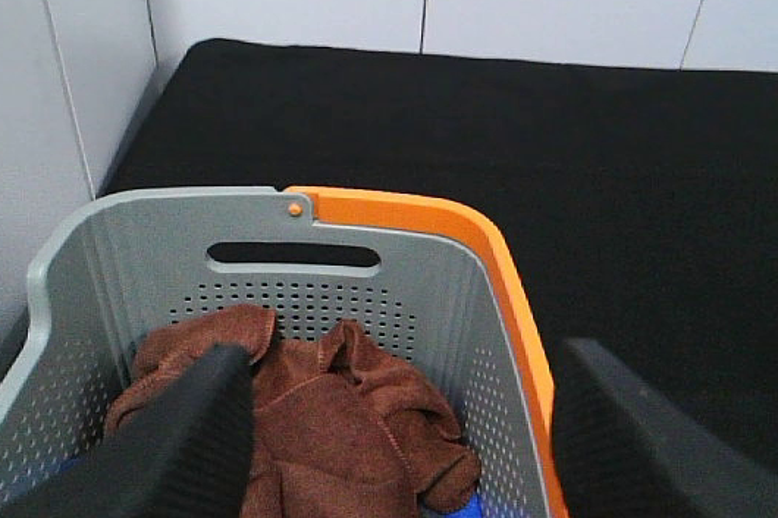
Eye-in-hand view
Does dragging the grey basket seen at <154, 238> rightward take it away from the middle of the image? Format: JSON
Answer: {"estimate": "no"}
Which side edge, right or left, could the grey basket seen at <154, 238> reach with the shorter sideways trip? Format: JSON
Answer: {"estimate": "left"}
